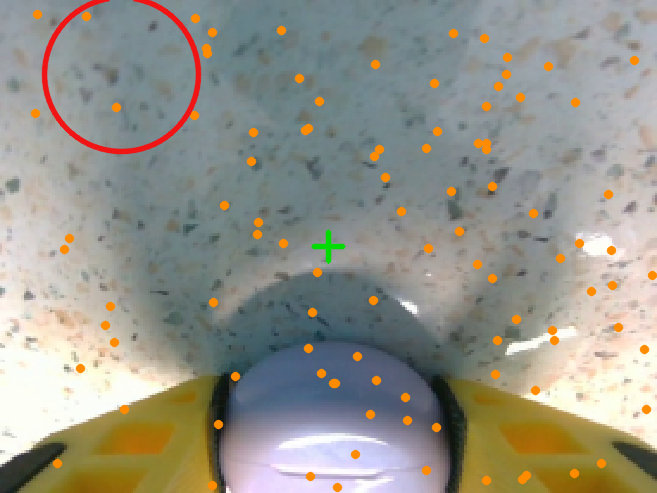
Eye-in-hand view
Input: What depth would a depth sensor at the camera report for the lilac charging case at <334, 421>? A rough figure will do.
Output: 7 cm
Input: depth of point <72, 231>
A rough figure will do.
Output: 8 cm
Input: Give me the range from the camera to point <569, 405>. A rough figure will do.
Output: 9 cm
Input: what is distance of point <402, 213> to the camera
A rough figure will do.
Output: 7 cm
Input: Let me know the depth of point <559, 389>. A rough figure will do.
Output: 9 cm
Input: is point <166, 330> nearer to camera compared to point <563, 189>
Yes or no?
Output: no
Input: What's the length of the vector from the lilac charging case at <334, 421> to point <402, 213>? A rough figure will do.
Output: 4 cm
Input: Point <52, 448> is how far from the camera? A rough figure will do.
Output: 6 cm
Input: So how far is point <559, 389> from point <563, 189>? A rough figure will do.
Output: 5 cm
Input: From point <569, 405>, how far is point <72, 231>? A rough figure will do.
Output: 11 cm
